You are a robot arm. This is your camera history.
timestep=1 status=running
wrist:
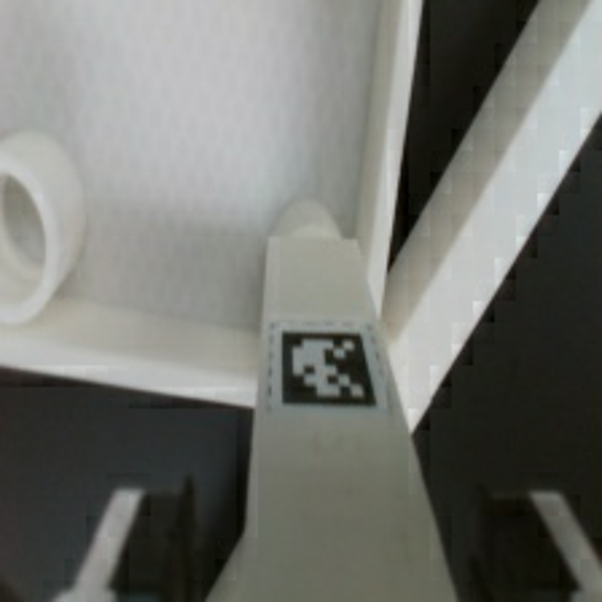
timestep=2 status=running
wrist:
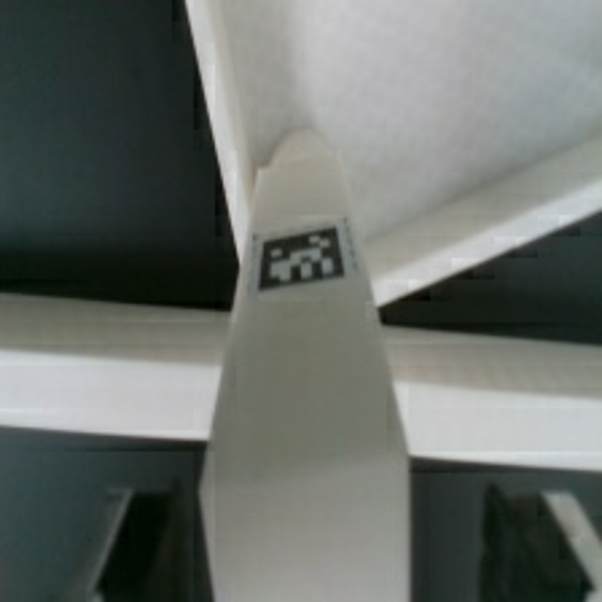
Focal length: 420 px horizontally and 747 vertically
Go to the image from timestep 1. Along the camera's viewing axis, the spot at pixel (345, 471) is 79 millimetres out.
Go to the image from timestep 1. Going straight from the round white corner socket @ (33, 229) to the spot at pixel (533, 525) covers 173 millimetres.
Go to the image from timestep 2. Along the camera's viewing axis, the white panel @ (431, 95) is 175 millimetres out.
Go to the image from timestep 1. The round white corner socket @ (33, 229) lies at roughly 163 millimetres from the camera.
